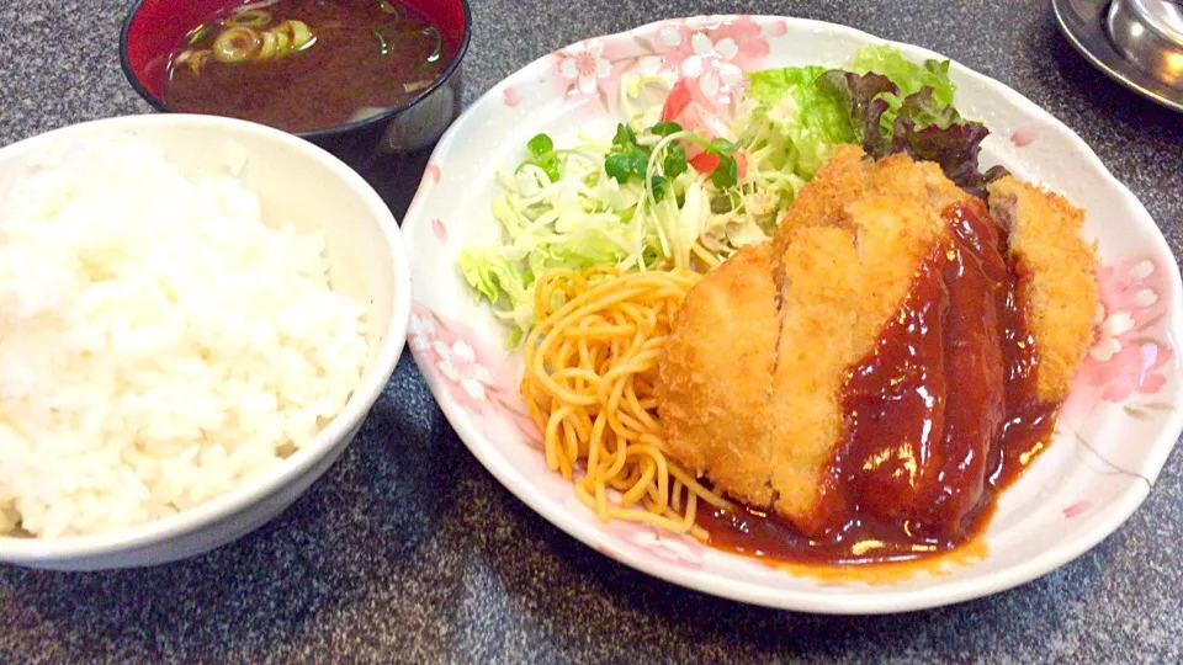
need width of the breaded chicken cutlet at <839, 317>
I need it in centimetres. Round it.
Approx. 11 centimetres.
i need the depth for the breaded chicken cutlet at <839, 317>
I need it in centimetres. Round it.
Approx. 35 centimetres.
